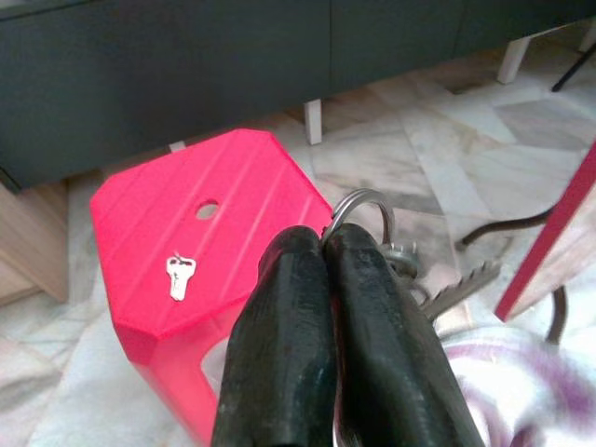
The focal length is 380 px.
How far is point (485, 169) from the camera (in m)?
1.043
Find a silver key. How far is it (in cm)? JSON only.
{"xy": [181, 267], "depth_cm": 38.4}
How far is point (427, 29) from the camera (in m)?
0.908
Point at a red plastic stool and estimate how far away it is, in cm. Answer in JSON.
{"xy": [240, 172], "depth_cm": 47.5}
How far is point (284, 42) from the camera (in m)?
0.814
